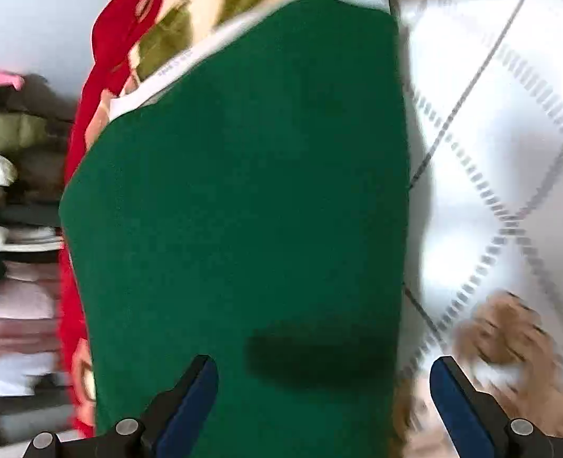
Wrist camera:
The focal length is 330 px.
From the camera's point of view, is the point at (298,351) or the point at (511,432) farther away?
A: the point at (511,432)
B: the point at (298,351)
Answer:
B
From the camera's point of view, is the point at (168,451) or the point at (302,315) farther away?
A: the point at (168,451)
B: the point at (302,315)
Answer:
B
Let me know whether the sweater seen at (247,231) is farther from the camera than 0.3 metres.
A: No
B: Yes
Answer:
A
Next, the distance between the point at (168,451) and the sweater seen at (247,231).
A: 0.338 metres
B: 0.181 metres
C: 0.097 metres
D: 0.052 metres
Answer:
C
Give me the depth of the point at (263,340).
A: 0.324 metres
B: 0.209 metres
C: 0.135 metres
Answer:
C
